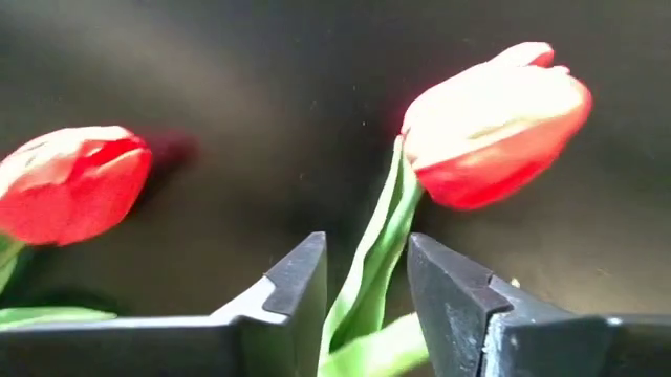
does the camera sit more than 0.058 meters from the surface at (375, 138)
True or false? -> true
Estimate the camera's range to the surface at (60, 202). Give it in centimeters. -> Looks like 9.3 centimeters.
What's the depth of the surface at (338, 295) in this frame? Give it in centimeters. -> 12.1 centimeters.
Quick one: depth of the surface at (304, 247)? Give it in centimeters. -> Maybe 9.0 centimeters.
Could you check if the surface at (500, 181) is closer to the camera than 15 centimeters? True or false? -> true
